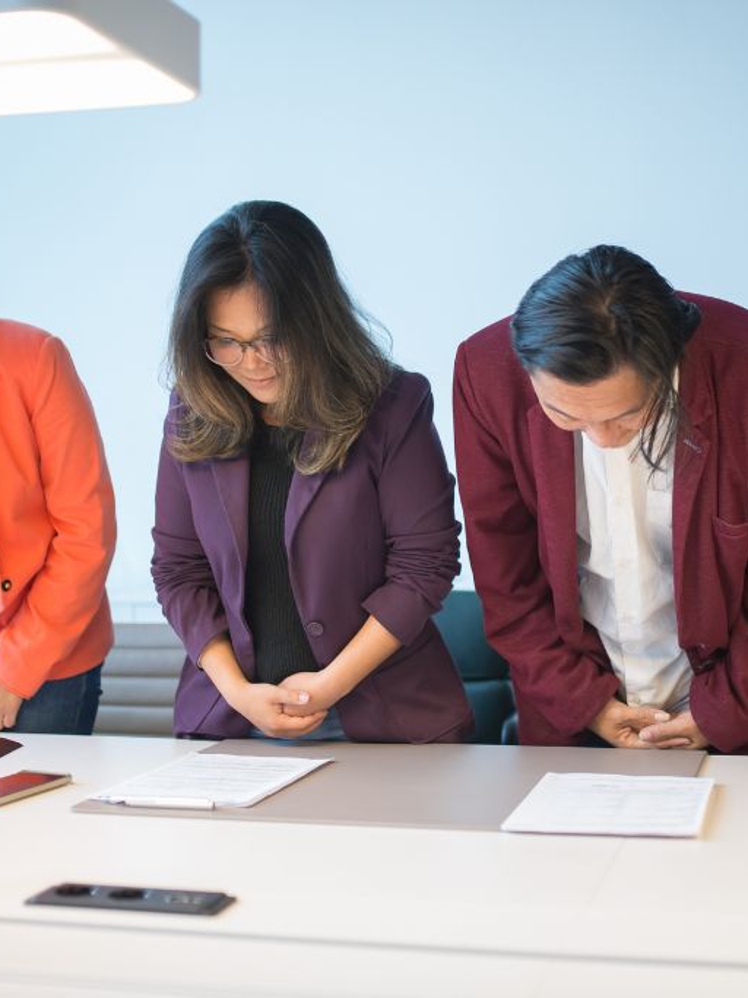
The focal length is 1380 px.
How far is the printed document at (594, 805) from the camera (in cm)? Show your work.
Edges: (518, 803), (708, 809)
Actual span: about 23.2 cm
Span in the image = sqrt((708 - 518)^2 + (809 - 803)^2) = 190 px
Distance = focal length * actual span / span in the image = 1380 * 23.2 / 190 = 168.5 cm
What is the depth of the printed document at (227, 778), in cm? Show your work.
Edges: (92, 797), (332, 758)
Actual span: about 32.8 cm
Span in the image = sqrt((332 - 92)^2 + (797 - 758)^2) = 243 px
Distance = focal length * actual span / span in the image = 1380 * 32.8 / 243 = 186.3 cm
